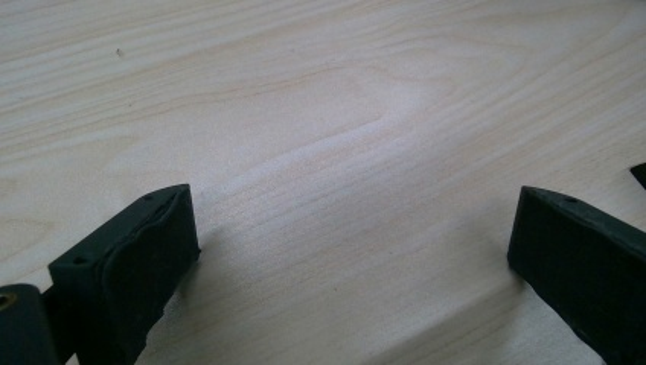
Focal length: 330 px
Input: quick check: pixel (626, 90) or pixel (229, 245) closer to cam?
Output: Pixel (229, 245), by the look of it.
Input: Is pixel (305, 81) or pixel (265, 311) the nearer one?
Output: Pixel (265, 311).
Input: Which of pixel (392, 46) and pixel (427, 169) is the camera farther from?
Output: I think pixel (392, 46).
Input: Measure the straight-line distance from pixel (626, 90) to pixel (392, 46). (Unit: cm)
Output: ~9.0 cm
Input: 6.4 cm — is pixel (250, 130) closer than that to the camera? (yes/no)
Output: No.
